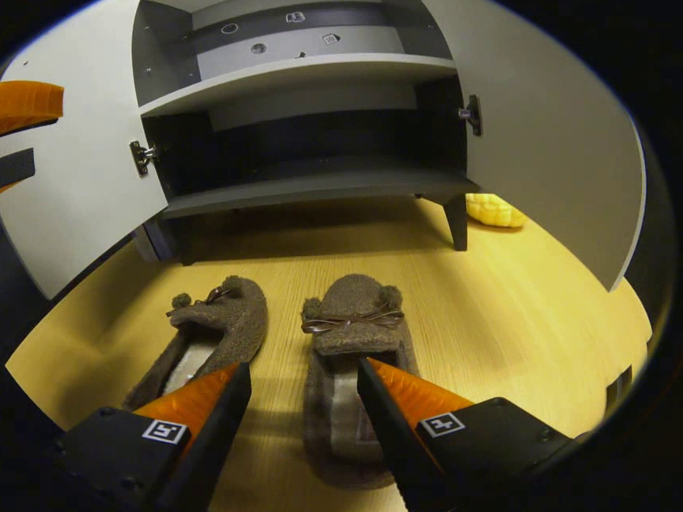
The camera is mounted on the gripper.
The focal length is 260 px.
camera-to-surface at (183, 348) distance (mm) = 209
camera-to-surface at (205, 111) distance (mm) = 417
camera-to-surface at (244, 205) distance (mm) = 316
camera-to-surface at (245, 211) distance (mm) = 612
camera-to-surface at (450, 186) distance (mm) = 303
